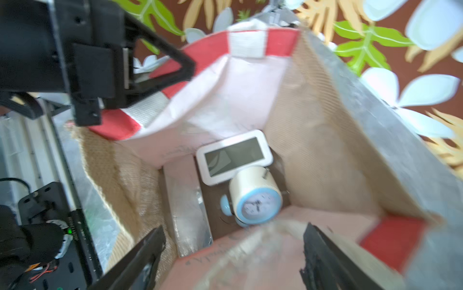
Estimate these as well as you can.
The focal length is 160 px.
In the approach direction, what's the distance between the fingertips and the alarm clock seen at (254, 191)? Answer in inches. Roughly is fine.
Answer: 5 in
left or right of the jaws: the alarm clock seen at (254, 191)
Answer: Right
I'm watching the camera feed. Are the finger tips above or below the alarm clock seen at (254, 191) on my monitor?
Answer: Below
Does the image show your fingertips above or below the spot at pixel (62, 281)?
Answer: Above
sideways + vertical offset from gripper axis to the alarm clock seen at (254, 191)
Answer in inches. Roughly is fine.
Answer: Right by 1 in and down by 3 in
